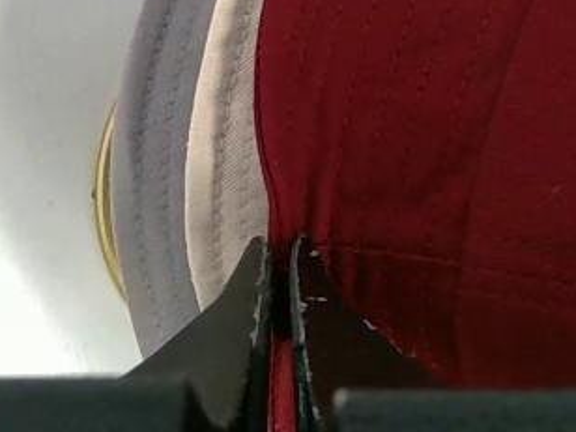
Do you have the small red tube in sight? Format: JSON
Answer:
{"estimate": false}
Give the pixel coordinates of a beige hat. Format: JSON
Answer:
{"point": [225, 70]}
